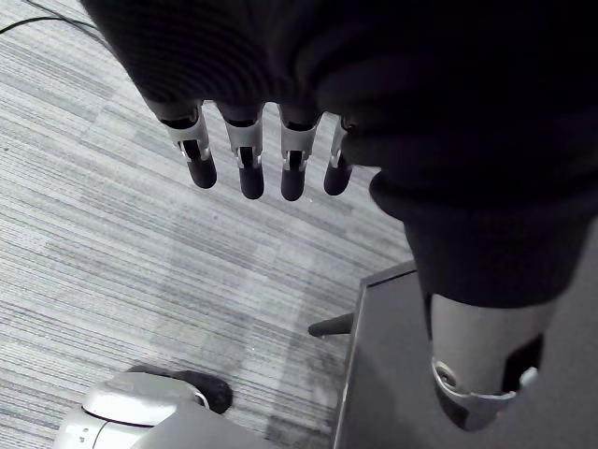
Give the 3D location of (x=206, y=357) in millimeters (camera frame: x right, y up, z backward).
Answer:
(-200, -244, -560)

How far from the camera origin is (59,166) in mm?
563

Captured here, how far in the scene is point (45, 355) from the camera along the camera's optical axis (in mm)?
474

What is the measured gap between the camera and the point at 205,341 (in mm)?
567

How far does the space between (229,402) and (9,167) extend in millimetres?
617

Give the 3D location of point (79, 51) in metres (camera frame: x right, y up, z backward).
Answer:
(-0.524, 0.420, -0.642)

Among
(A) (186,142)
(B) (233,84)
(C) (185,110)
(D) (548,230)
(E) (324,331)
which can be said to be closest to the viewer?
(D) (548,230)

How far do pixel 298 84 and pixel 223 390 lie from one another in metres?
0.617

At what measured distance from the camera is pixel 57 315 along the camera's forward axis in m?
0.496

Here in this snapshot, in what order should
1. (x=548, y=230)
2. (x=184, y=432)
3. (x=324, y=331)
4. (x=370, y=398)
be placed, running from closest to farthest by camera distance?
(x=548, y=230) < (x=184, y=432) < (x=370, y=398) < (x=324, y=331)

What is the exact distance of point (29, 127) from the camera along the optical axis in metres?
0.562

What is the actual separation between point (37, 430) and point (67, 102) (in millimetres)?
626

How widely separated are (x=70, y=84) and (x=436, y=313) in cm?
85.4

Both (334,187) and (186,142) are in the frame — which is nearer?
(186,142)

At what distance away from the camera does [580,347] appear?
0.507 feet

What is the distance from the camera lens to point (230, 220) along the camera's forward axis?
0.659 meters

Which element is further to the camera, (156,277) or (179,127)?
(156,277)

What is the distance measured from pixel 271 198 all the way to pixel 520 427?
0.622 metres

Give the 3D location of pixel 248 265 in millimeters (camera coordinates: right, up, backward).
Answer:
(-135, -71, -643)

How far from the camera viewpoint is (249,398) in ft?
1.858

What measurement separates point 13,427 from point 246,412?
372mm

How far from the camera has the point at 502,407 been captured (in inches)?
2.54

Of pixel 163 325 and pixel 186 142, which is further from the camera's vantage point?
pixel 163 325
